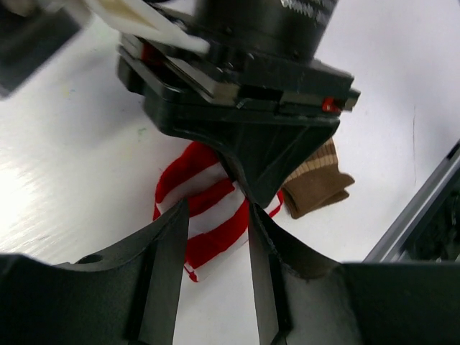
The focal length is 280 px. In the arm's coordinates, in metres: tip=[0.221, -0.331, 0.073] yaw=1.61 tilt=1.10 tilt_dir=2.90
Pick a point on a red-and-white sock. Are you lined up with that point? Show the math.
Red-and-white sock: pixel (197, 177)
Where the gripper would land if lowered straight down: (199, 208)
Offset right in the picture ~ 0.000 m
Offset up in the picture ~ 0.019 m
Picture right, in the arm's axes = (cos(yaw), sin(yaw)) = (cos(1.61), sin(1.61)) = (-0.039, 0.999)
Picture up, in the arm's axes = (-sin(yaw), cos(yaw)) = (-0.999, -0.039)
Move = offset right * picture right + offset up * picture up = 0.000 * (-0.039, 0.999) + 0.019 * (-0.999, -0.039) = (-0.019, -0.001) m
New position = tip + move = (0.221, -0.331) + (-0.019, -0.001) = (0.202, -0.332) m
Distance to move = sqrt((-0.019)**2 + (-0.001)**2) = 0.019 m
Lined up (within 0.02 m)? 0.019 < 0.02, so yes
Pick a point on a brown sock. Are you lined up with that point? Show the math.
Brown sock: pixel (317, 185)
Where the gripper would land if lowered straight down: (199, 208)
Offset right in the picture ~ 0.116 m
Offset up in the picture ~ 0.022 m
Picture right, in the arm's axes = (cos(yaw), sin(yaw)) = (cos(1.61), sin(1.61)) = (-0.039, 0.999)
Picture up, in the arm's axes = (-sin(yaw), cos(yaw)) = (-0.999, -0.039)
Move = offset right * picture right + offset up * picture up = 0.116 * (-0.039, 0.999) + 0.022 * (-0.999, -0.039) = (-0.027, 0.115) m
New position = tip + move = (0.221, -0.331) + (-0.027, 0.115) = (0.194, -0.216) m
Distance to move = sqrt((-0.027)**2 + 0.115**2) = 0.118 m
Lined up (within 0.02 m)? 0.118 >= 0.02, so no
